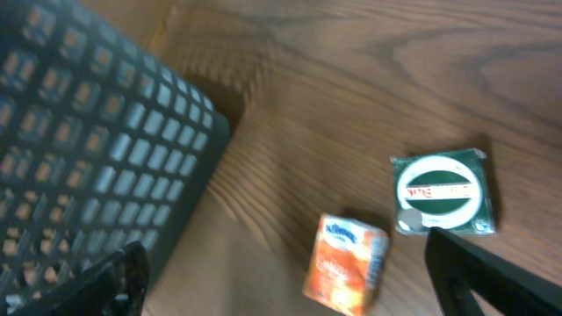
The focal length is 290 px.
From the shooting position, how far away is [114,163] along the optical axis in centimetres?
28.6

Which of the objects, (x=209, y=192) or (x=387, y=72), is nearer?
(x=387, y=72)

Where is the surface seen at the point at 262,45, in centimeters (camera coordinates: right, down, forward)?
(-2.3, -16.5, 42.1)

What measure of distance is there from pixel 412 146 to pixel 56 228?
34.4 centimetres

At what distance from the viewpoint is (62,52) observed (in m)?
0.221

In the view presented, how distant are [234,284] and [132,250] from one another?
0.893ft

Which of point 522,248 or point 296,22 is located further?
point 296,22

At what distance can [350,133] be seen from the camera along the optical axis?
29.9 cm

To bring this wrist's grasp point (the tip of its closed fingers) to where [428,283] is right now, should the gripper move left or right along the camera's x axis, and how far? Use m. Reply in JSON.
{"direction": "right", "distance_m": 0.047}

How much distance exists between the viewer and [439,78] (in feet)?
0.865

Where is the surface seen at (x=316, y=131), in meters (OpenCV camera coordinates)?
(0.043, -0.029, 0.325)

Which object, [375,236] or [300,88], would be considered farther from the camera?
[300,88]

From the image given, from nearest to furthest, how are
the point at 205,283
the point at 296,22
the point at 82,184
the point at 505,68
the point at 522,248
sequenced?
the point at 522,248 < the point at 505,68 < the point at 82,184 < the point at 205,283 < the point at 296,22

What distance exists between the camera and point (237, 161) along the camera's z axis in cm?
38.2

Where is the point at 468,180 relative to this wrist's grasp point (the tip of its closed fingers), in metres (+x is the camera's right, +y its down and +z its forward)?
(0.140, -0.017, 0.113)

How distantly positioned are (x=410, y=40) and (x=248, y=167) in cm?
23.3

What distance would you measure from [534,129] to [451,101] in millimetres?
62

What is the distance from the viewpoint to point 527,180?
0.208 m

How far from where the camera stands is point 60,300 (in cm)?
6.2

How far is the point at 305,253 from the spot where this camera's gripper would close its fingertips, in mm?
209

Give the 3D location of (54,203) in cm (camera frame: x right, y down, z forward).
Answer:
(-20.5, 4.3, 25.8)

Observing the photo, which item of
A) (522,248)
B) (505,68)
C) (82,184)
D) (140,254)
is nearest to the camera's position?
(140,254)

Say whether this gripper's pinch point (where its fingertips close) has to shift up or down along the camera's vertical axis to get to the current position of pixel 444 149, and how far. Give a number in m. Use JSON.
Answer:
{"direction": "up", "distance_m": 0.041}

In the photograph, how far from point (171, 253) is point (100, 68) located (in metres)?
0.266

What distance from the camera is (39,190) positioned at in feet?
0.802

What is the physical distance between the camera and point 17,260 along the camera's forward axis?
0.254 m

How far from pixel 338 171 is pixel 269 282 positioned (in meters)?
0.140
